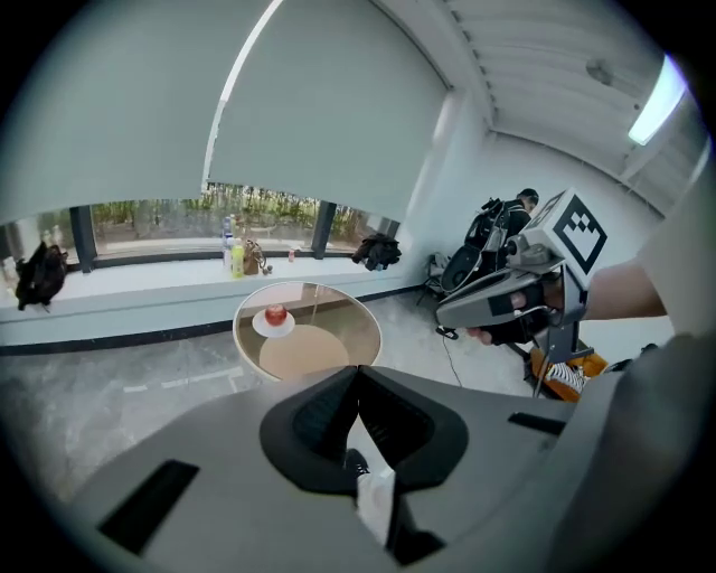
Q1. The spot at (389, 251) closer than 4000 millimetres to the lens?
A1. yes

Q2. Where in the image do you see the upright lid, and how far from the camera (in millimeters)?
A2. not visible

Q3. Would the spot at (250, 307) be farther from the viewpoint than the spot at (319, 130)?
A3. no

